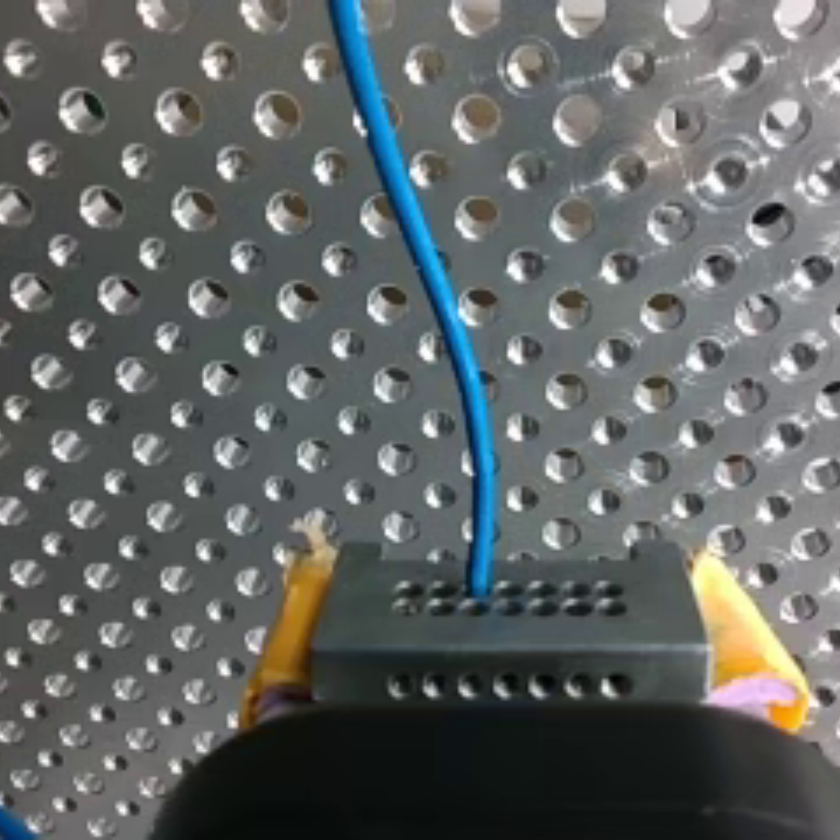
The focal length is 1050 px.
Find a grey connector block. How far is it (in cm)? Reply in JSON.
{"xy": [582, 635], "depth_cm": 11.6}
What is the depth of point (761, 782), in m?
0.08
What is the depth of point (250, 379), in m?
0.24
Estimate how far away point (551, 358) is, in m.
0.24
